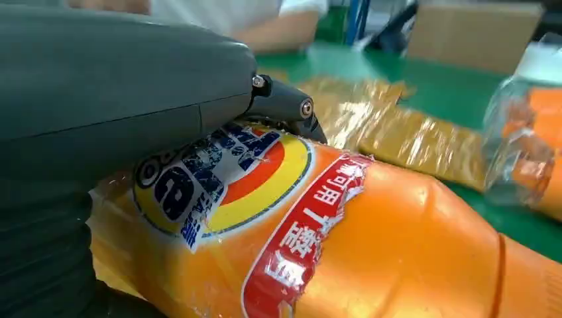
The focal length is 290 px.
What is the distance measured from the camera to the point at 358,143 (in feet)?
0.94

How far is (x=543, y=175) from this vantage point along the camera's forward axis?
0.20 m

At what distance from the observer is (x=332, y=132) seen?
0.31 m
